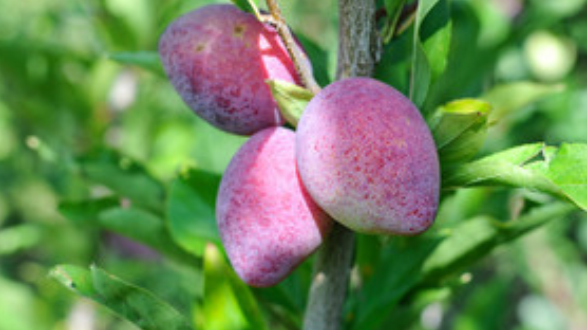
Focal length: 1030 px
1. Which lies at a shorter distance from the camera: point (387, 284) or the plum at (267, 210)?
plum at (267, 210)
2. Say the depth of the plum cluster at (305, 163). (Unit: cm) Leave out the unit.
26.0
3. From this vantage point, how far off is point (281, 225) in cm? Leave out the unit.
26.8
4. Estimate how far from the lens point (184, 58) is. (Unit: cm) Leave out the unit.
28.1
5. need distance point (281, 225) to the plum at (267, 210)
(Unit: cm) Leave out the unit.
0.5
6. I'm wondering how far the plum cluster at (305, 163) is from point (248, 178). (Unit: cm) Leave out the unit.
2.0
